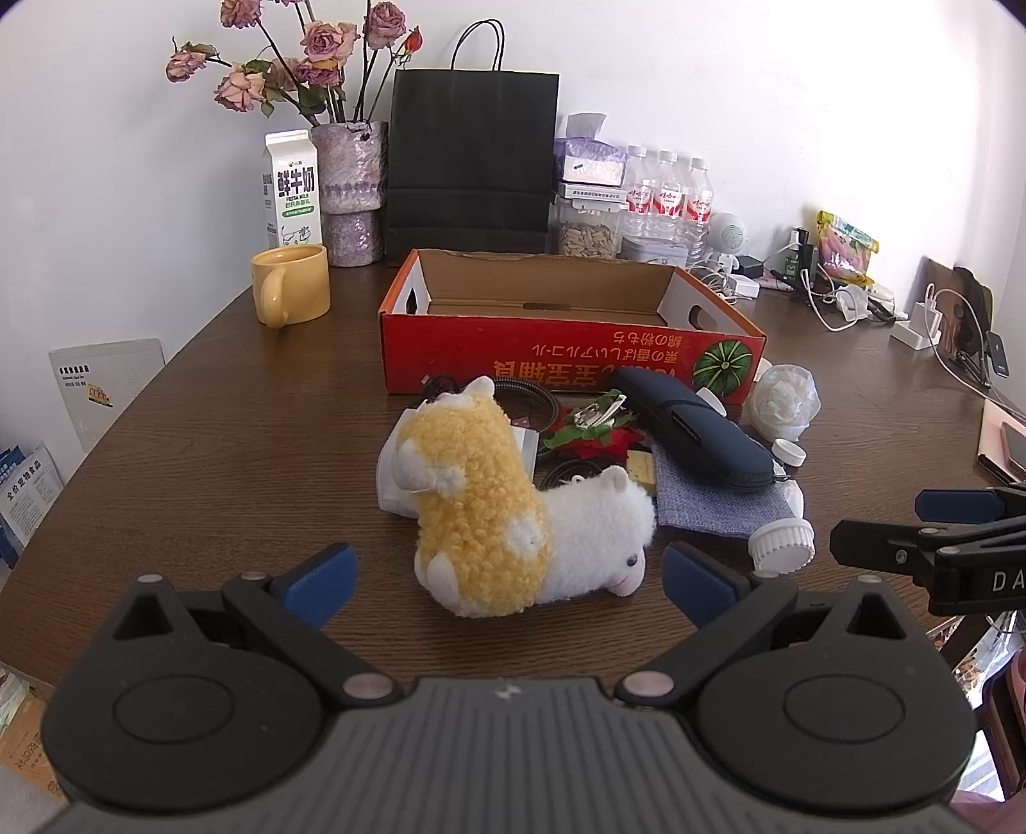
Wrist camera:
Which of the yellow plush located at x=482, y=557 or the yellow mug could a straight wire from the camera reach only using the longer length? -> the yellow mug
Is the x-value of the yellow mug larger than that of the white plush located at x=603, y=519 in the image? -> no
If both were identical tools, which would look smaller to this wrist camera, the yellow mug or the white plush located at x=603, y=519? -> the yellow mug
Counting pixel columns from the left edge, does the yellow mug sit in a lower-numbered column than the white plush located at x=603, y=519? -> yes
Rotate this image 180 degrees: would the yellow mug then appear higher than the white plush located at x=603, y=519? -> no
